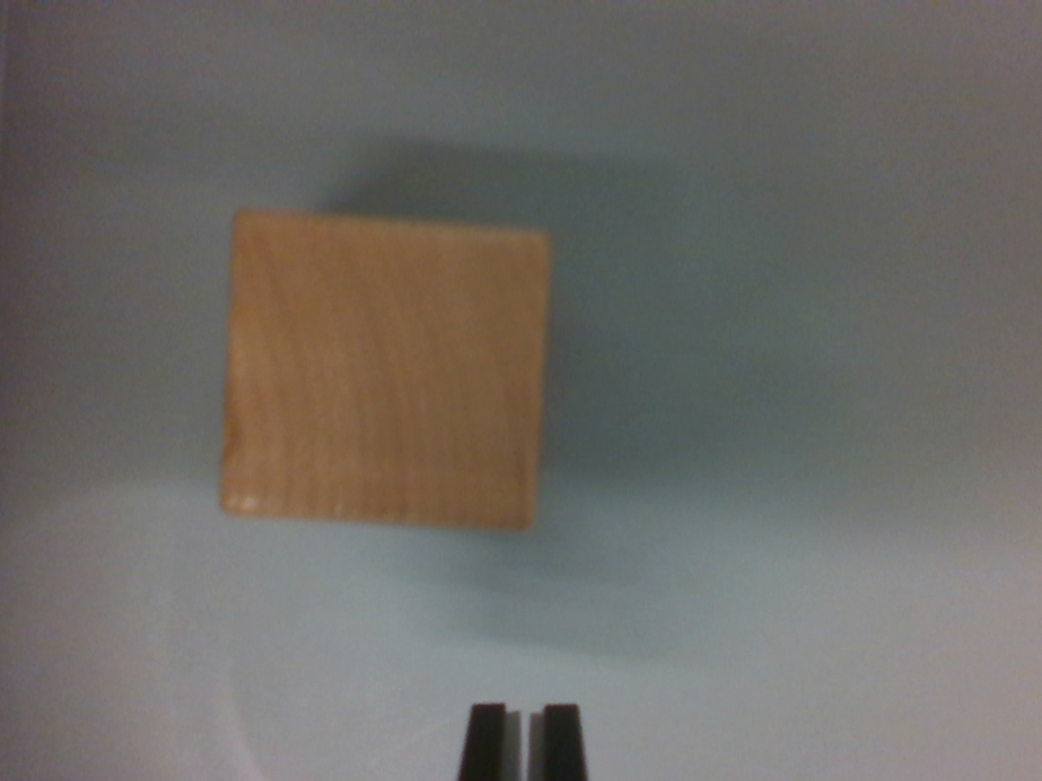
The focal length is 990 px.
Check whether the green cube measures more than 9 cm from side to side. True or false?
I don't see a green cube.
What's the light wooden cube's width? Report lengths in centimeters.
4.3 cm
